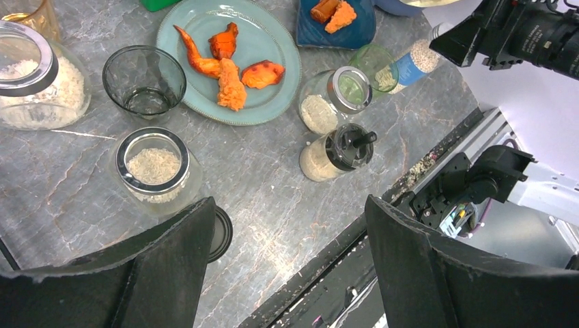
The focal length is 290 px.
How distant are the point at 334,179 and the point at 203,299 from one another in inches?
10.45

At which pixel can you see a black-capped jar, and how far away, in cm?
[334, 154], 38.4 cm

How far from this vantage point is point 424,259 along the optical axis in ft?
0.28

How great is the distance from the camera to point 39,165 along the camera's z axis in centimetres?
33.8

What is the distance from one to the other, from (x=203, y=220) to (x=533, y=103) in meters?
0.82

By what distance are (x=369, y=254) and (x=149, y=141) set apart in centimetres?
37.4

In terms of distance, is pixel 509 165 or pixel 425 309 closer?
pixel 425 309

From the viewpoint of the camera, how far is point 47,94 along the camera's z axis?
0.29m

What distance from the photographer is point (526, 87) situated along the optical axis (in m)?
0.66

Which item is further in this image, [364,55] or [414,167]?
[414,167]

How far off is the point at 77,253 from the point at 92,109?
0.18 m

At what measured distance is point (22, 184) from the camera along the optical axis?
0.33m

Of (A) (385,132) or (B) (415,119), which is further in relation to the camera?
(B) (415,119)

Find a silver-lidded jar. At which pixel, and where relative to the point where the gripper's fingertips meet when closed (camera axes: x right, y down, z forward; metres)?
(334, 100), offset (0.058, -0.109, 0.261)

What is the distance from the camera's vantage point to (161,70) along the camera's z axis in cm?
36.1

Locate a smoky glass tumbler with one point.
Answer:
[143,82]

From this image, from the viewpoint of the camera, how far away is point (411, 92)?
2.023ft

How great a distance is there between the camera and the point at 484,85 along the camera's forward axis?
2.351 feet

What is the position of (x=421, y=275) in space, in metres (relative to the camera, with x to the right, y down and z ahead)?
(0.037, 0.033, 0.086)

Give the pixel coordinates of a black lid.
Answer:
(218,234)

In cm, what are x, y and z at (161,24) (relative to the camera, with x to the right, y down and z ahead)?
(-18.7, -19.7, 41.0)
